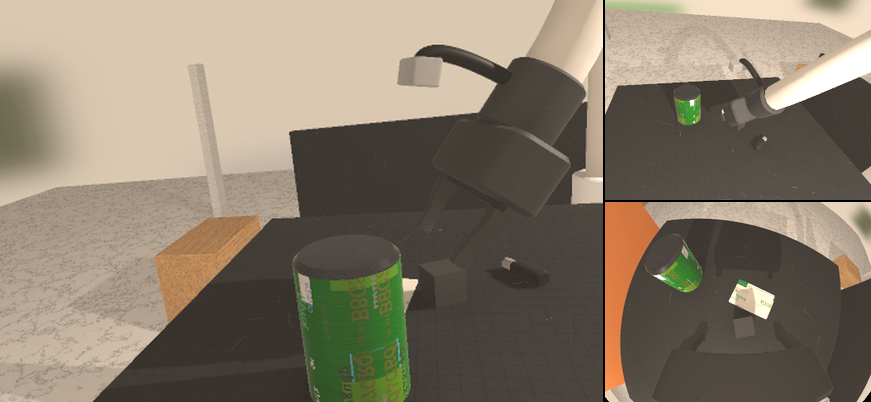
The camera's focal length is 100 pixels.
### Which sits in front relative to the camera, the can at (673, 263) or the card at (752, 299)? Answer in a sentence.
In the depth comparison of the can at (673, 263) and the card at (752, 299), the closer one is the can.

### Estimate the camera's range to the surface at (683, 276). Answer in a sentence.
In this image, the depth of the surface at (683, 276) is roughly 14.3 cm.

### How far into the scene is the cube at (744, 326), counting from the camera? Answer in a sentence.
The z-distance from the camera to the cube at (744, 326) is 16.8 cm.

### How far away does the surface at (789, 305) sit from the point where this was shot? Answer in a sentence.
The z-distance from the camera to the surface at (789, 305) is 20.9 cm.

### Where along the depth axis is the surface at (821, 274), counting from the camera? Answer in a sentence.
In this image, the depth of the surface at (821, 274) is roughly 22.4 cm.

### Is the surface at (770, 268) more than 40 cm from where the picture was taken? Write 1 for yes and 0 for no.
0

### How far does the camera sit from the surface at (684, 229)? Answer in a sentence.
The estimated depth of the surface at (684, 229) from the camera is 23.7 cm.

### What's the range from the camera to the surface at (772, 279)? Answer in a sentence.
The distance from the camera to the surface at (772, 279) comes out to 21.7 cm.

